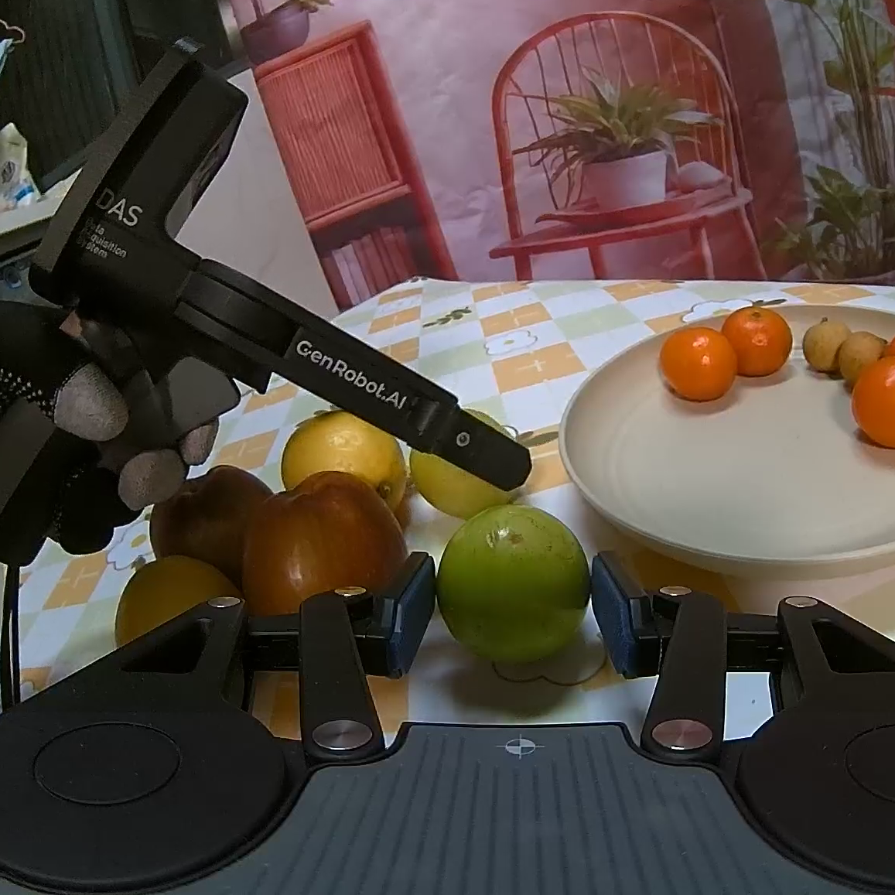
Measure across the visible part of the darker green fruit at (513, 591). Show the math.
Physical size ≈ 4.0 cm
Endpoints: (513, 504), (513, 664)
Size in pixels = 664 − 504 = 160 px
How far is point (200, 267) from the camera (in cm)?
14.1
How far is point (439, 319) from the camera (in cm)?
52.6
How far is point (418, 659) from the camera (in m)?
0.19
